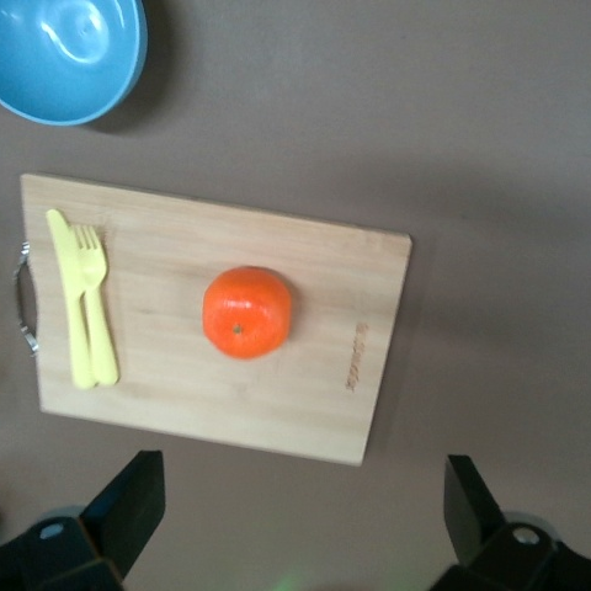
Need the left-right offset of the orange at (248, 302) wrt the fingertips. 5.7 centimetres to the left
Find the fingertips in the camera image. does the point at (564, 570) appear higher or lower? Lower
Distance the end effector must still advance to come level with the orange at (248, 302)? Around 21.1 centimetres
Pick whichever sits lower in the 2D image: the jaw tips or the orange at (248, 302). The jaw tips
